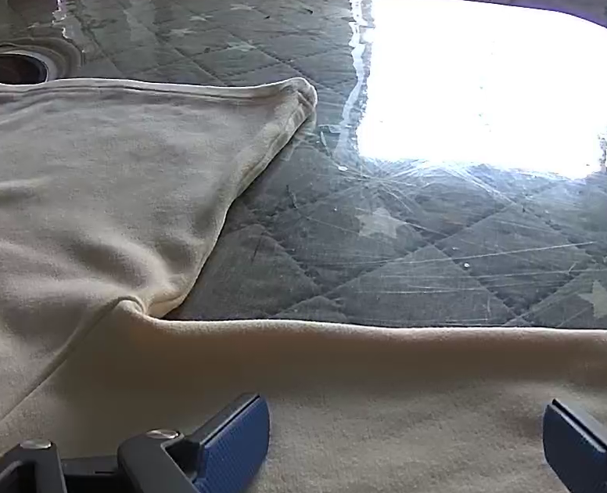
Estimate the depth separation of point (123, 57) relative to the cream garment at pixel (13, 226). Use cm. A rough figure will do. 18 cm
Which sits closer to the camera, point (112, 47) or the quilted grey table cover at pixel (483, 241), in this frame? the quilted grey table cover at pixel (483, 241)
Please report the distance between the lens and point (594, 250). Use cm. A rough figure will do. 24 cm
